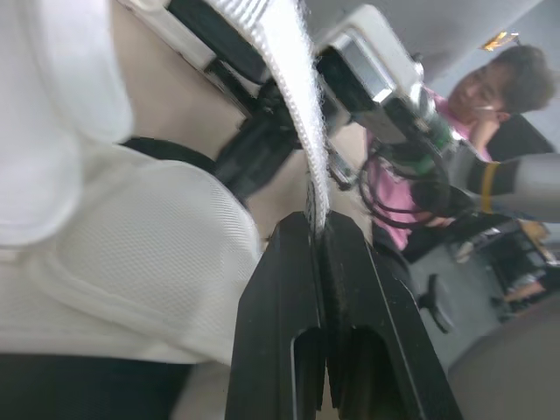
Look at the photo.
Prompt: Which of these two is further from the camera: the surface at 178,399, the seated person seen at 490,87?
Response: seated person seen at 490,87

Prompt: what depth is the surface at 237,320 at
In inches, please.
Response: 2.4

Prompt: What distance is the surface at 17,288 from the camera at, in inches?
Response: 4.4

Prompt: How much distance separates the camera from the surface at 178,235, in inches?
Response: 5.4

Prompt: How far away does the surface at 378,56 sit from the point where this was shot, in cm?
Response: 16.8

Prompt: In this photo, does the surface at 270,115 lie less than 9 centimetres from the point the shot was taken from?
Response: No

